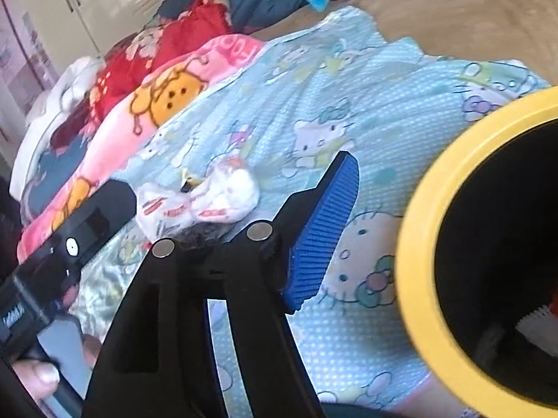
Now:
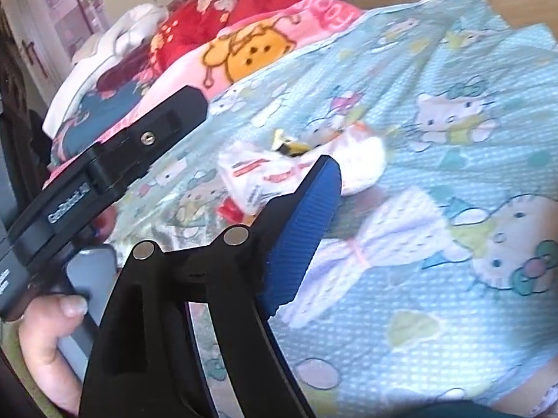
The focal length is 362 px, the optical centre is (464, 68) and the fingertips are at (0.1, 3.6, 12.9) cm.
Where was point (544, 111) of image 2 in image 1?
[393, 128]
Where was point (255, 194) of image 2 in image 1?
[160, 228]
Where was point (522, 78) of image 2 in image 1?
[379, 96]
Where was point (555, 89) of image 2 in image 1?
[407, 104]
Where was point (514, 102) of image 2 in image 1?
[370, 121]
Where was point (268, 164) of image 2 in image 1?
[167, 201]
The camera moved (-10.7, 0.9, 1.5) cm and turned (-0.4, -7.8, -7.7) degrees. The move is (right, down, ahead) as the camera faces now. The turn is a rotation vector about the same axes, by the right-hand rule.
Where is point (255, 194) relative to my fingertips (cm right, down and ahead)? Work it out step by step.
Match in image 1: (160, 228)
Lens distortion: too large to triangulate
Estimated depth ≈ 26.4 cm
Right of the camera ≈ -18.3 cm
Down from the camera ≈ 11.1 cm
Offset = (right, down, depth) − fingertips = (-18.3, 11.1, 26.4) − (0.1, 3.6, 12.9) = (-18.4, 7.5, 13.5) cm
Between the fingers? no
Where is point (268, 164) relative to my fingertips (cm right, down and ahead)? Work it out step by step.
Match in image 1: (167, 201)
Lens distortion: too large to triangulate
Estimated depth ≈ 27.9 cm
Right of the camera ≈ -17.4 cm
Down from the camera ≈ 8.5 cm
Offset = (right, down, depth) − fingertips = (-17.4, 8.5, 27.9) − (0.1, 3.6, 12.9) = (-17.5, 4.9, 15.0) cm
Between the fingers? no
